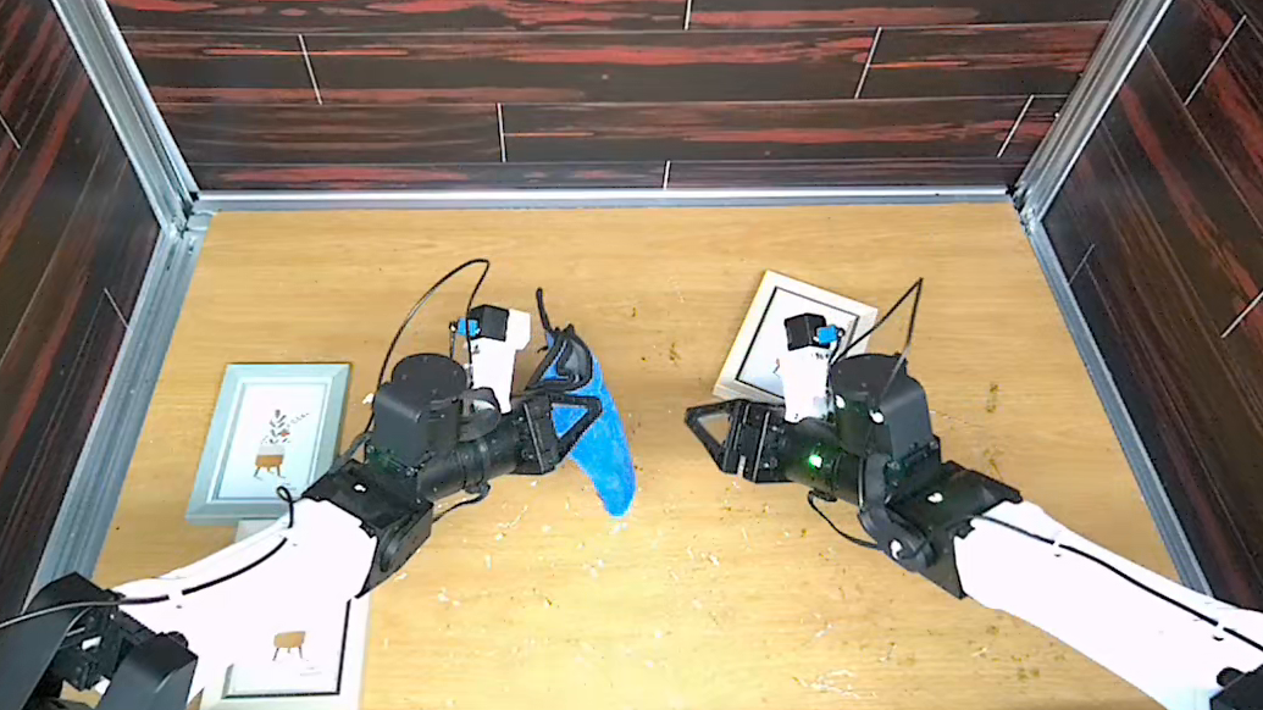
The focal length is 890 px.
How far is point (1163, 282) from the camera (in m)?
0.99
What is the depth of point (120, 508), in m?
0.95
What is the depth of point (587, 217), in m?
1.22
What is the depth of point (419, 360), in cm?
68.4
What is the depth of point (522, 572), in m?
0.91
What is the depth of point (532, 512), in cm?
95.0
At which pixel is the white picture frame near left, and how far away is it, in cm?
(314, 664), 83.9 cm
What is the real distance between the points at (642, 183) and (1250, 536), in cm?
78.3
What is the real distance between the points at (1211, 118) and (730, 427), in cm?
61.7
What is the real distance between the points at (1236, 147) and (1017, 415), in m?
0.35
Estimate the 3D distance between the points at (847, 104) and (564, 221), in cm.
39.4
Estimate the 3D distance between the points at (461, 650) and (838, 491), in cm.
39.7
